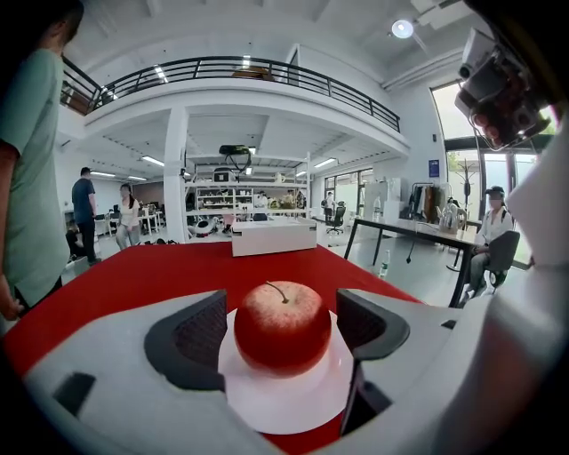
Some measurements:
what depth is point (316, 134) at
[A] 3.00 m
[B] 1.53 m
[A] 3.00 m
Does point (266, 242) appear deeper in the image than point (278, 104)?
[A] No
[B] Yes
[A] No
What's the camera depth reading for point (298, 107)?
[A] 1.81 m
[B] 0.86 m
[C] 3.82 m
[D] 8.07 m
[A] 1.81 m
From where this photo was taken, how far away is point (301, 118)?
[A] 3.36 m
[B] 2.00 m
[B] 2.00 m
